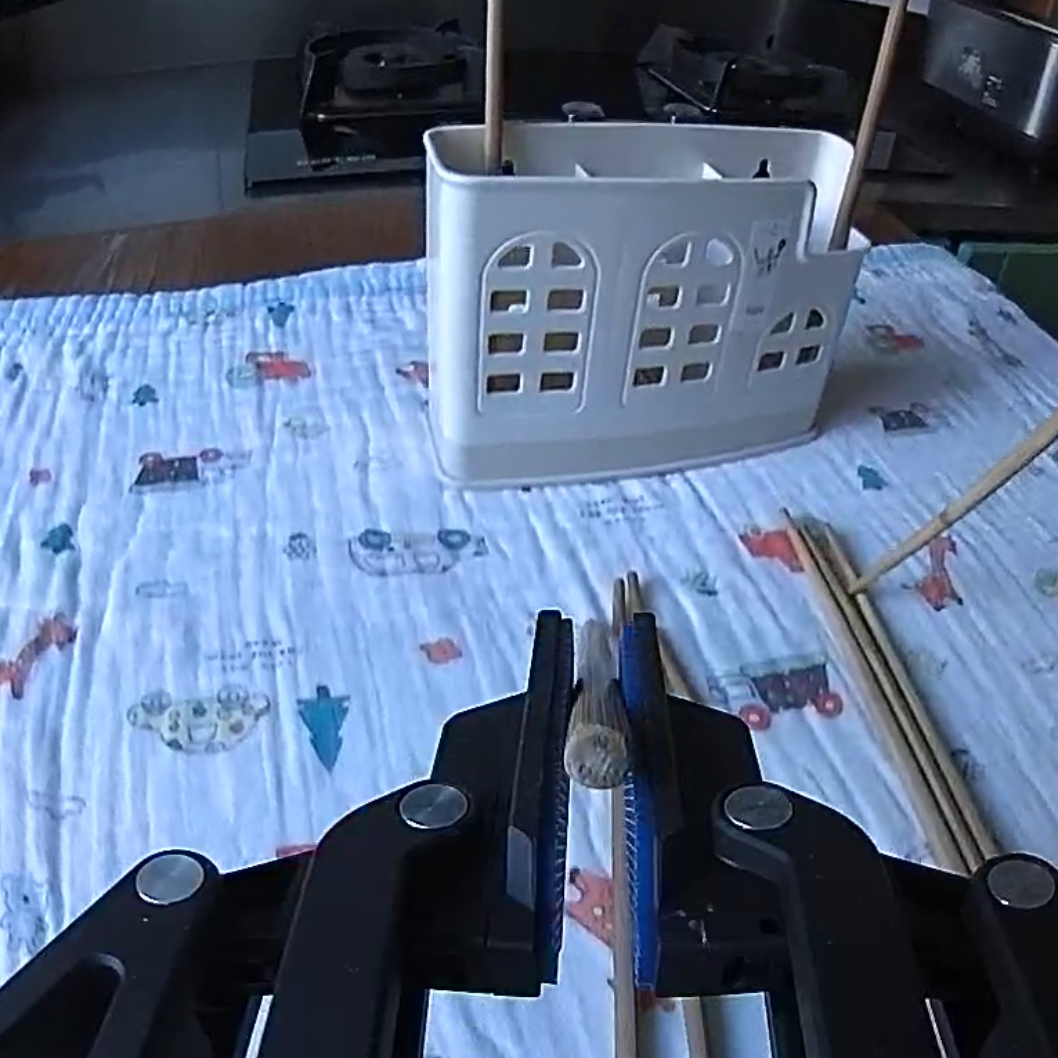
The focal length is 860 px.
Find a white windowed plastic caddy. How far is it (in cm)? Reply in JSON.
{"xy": [639, 320], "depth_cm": 34.4}
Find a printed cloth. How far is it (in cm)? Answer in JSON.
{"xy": [65, 582], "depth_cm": 29.7}
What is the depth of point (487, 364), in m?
0.340
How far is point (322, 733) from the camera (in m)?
0.264
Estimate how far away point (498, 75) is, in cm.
32.4
